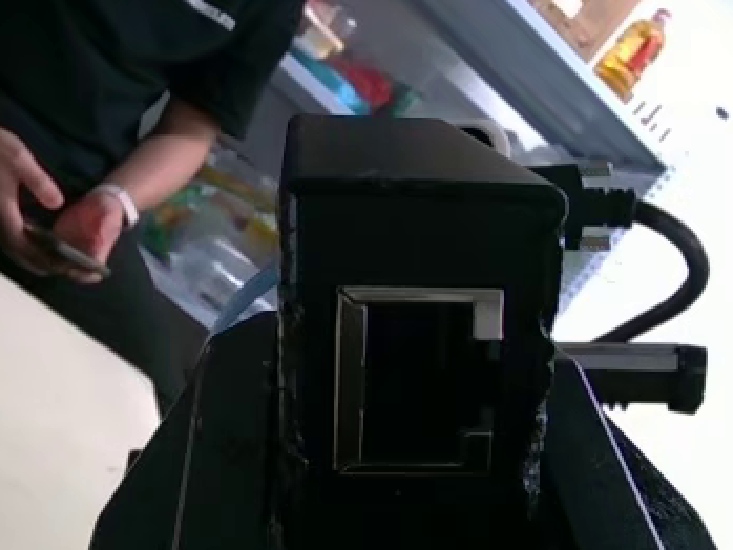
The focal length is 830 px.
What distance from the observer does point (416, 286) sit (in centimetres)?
6.9

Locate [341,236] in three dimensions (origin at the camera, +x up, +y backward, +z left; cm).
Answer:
(0.3, -6.8, 0.2)

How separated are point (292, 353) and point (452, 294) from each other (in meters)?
0.01

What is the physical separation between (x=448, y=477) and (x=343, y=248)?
0.84 inches

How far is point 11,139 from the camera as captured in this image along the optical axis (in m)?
0.83

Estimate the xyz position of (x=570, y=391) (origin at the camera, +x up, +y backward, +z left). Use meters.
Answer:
(-0.012, -0.087, -0.021)

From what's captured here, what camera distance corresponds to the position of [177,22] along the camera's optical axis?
1.01 m

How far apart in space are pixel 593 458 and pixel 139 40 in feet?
3.28

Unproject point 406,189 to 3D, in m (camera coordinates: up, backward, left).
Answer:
(0.007, -0.069, -0.003)

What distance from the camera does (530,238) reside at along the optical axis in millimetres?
70

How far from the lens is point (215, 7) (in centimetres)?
104.1

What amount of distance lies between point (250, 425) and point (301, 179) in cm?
2.5

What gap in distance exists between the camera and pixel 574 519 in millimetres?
69

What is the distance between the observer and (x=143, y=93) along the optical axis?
3.435 ft

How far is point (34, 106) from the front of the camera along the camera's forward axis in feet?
3.13

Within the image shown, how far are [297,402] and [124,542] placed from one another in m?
0.02

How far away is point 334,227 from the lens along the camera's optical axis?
68mm
